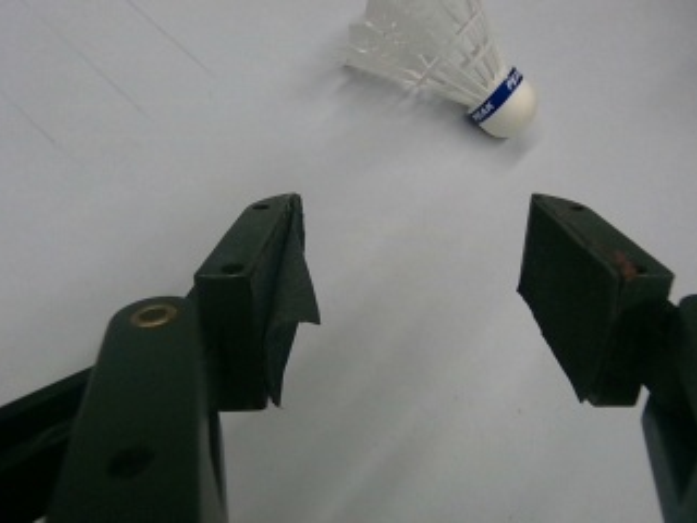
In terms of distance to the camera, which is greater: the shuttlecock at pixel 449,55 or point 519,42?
Point 519,42

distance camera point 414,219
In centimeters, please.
18.2 centimeters

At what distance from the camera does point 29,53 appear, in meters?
0.186 meters

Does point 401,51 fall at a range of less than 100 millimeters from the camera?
No

